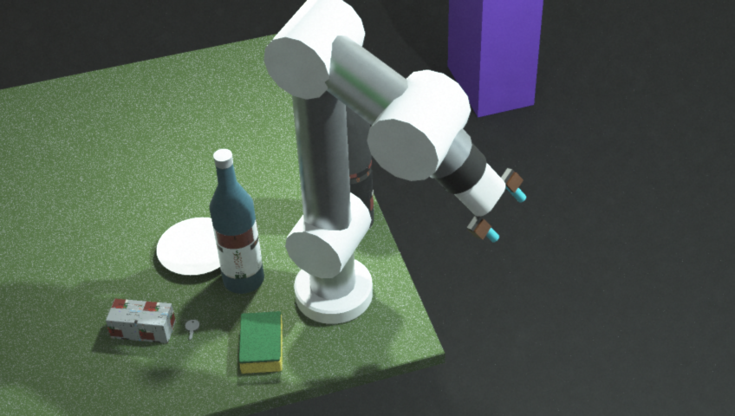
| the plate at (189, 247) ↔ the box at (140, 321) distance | 0.23 m |
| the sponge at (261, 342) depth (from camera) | 1.86 m |
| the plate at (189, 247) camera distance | 2.07 m |
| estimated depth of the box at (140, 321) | 1.89 m |
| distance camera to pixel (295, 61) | 1.55 m |
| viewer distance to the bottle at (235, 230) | 1.88 m |
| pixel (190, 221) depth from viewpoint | 2.10 m |
